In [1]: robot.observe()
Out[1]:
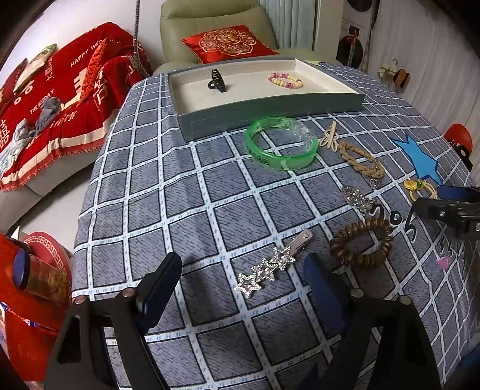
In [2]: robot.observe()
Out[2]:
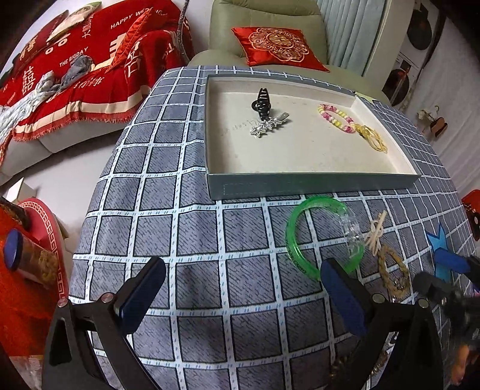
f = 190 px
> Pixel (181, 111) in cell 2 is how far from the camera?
approximately 22.6 cm
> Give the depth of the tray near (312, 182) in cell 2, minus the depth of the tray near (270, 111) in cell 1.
-5.3 cm
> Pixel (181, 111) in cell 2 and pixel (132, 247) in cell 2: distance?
approximately 19.2 cm
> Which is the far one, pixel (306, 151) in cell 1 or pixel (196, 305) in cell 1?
pixel (306, 151) in cell 1
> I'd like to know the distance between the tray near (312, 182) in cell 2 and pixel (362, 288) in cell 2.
approximately 10.3 cm
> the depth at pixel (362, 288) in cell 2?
approximately 7.0 cm
